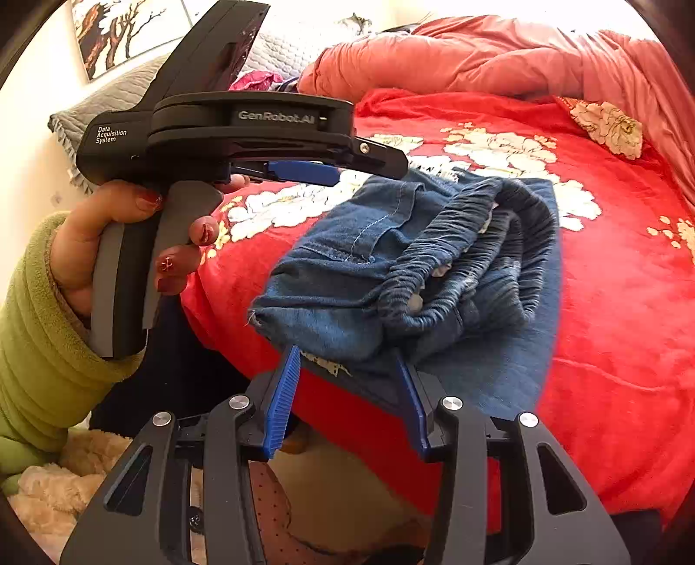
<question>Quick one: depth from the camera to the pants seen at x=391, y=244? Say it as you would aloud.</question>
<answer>one hundred forty-eight millimetres</answer>
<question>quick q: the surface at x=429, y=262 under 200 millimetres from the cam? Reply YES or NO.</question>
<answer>YES</answer>
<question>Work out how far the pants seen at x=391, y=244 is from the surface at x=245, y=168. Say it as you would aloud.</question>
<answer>one hundred twelve millimetres</answer>
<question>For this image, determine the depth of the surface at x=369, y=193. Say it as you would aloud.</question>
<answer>one hundred ninety-one millimetres</answer>
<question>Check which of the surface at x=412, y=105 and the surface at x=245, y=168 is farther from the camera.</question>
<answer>the surface at x=412, y=105</answer>
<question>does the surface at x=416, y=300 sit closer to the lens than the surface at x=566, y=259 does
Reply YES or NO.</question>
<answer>YES</answer>
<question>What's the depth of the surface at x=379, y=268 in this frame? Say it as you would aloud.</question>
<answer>one hundred thirty-four millimetres</answer>
